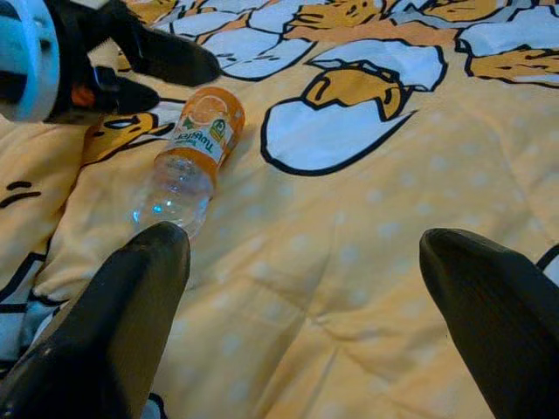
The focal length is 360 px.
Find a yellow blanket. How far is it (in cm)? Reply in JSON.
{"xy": [403, 117], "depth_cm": 30.9}
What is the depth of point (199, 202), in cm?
26.6
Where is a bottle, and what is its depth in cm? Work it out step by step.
Position in the image: (177, 192)
Opposite edges: (162, 150), (217, 173)
Size in pixels = √((217 − 162)² + (173 − 150)²) = 60 px
Real size ≈ 4.6 cm
Depth = focal length × real size ÷ size in pixels = 360 × 4.6 ÷ 60 = 27.6 cm
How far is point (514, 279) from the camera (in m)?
0.067
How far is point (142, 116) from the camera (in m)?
0.358
